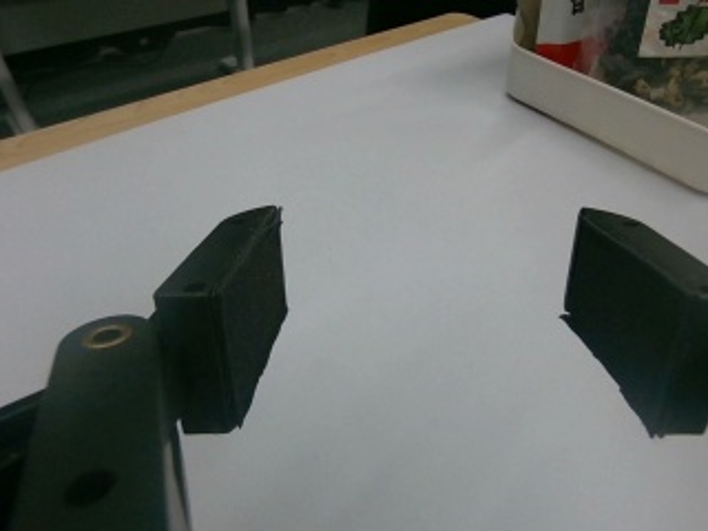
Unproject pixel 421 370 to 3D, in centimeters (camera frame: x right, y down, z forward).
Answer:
(3.3, 5.1, 23.0)

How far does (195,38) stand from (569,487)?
2.328 meters

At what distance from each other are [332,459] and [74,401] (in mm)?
153

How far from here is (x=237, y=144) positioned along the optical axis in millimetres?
363

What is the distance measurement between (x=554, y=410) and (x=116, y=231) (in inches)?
10.25

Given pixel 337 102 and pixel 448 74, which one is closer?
pixel 337 102

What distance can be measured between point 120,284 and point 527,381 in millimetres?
217

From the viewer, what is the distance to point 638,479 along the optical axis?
0.642ft

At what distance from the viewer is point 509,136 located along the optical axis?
1.289 ft

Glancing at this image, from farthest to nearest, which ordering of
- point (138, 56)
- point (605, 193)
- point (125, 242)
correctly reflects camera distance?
point (138, 56) > point (605, 193) > point (125, 242)

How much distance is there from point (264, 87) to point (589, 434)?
0.393 meters

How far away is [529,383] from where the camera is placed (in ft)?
0.745

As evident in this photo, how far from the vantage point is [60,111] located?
164.2 centimetres

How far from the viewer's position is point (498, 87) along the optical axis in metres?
0.458

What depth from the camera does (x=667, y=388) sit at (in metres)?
0.072

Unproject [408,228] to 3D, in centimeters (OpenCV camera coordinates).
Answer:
(3.5, -2.3, 30.4)

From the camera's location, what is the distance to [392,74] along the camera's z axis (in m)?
0.465

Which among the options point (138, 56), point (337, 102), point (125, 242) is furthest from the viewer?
point (138, 56)

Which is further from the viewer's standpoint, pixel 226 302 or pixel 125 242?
pixel 125 242

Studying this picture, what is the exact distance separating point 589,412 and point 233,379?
0.195 m

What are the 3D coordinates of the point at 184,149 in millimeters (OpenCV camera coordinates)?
(-122, -84, 357)

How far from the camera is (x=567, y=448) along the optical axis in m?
0.204

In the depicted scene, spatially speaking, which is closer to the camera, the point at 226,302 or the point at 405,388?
the point at 226,302
